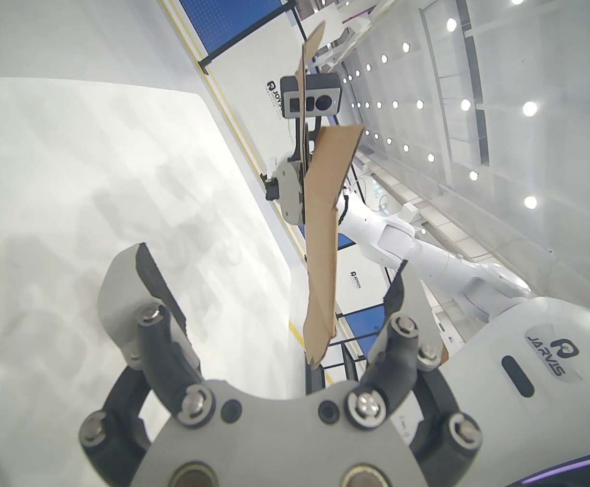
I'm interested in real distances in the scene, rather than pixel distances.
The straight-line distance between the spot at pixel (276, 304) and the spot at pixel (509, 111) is 190 inches.
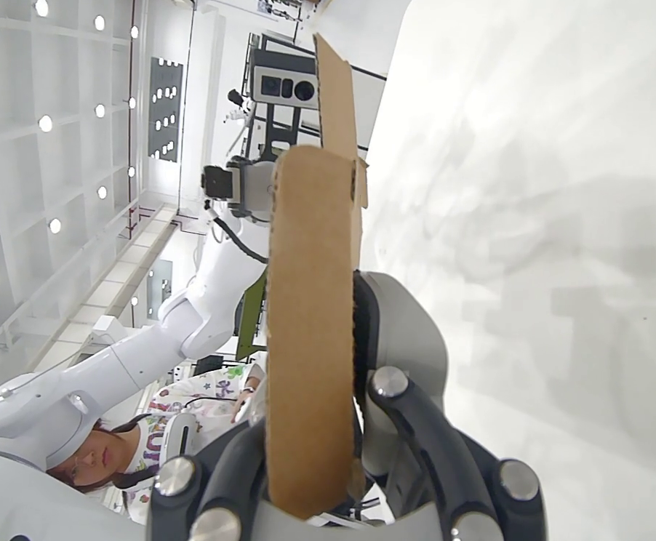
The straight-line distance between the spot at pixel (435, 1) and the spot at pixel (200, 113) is 265 inches.
